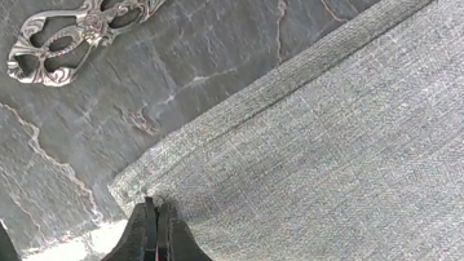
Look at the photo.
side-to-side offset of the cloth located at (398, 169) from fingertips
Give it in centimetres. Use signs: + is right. +8.2
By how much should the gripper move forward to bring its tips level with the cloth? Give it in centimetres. 2.4
